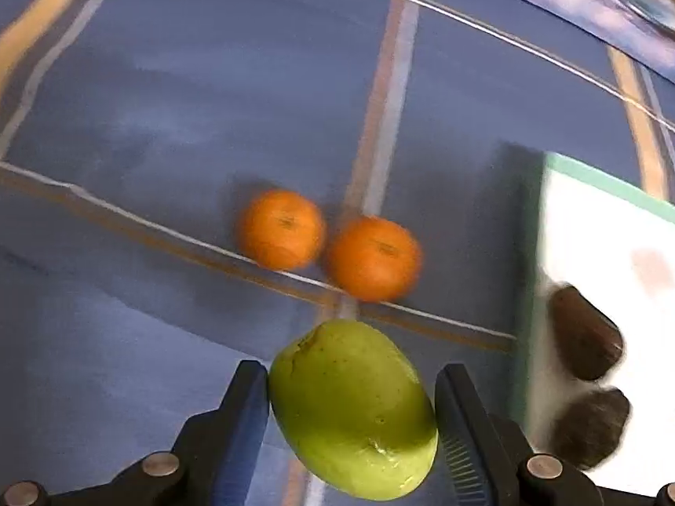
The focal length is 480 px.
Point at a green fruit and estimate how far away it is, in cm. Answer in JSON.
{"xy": [353, 411], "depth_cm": 10.1}
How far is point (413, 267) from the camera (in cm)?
21.2
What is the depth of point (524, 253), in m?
0.248
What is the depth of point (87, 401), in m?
0.176
